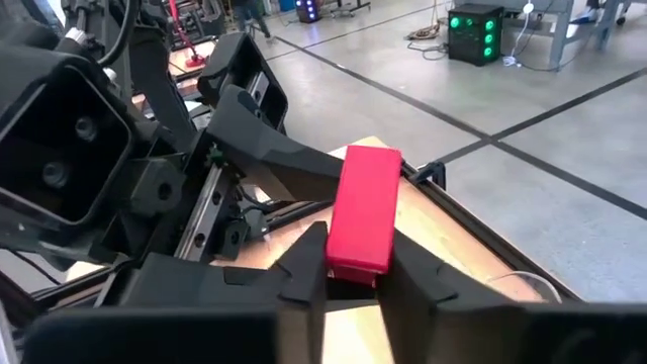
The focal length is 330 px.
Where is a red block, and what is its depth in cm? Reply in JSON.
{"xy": [362, 226], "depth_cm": 8.8}
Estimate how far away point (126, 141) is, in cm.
13.4
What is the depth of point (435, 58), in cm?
356.0
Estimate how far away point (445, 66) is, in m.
3.329
